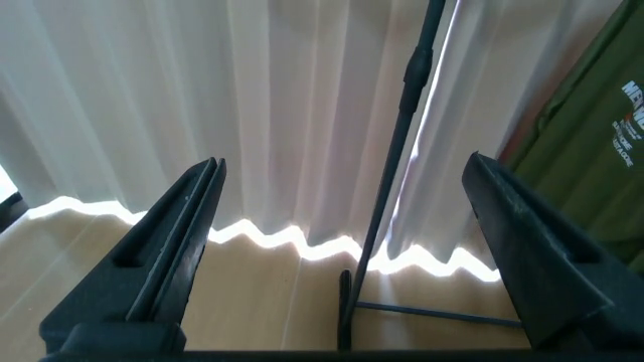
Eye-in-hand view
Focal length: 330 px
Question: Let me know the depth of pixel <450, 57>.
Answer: 71.3cm, roughly.

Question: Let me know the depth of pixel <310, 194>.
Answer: 106.0cm, roughly.

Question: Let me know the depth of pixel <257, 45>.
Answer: 76.5cm, roughly.

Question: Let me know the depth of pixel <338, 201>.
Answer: 105.8cm, roughly.

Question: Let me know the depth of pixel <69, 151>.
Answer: 112.3cm, roughly.

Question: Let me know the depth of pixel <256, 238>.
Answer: 119.9cm, roughly.

